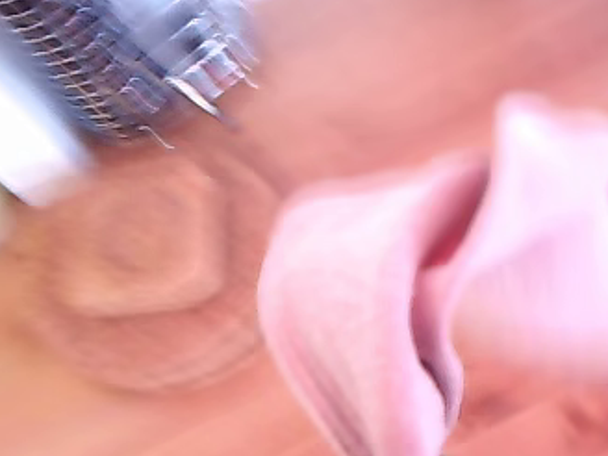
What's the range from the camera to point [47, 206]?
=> 25.0 in
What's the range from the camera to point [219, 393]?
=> 22.1 in
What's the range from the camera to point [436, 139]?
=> 23.9 in
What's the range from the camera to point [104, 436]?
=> 22.4 in
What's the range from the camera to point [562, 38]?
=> 24.4 in
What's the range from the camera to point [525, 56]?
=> 24.4 in
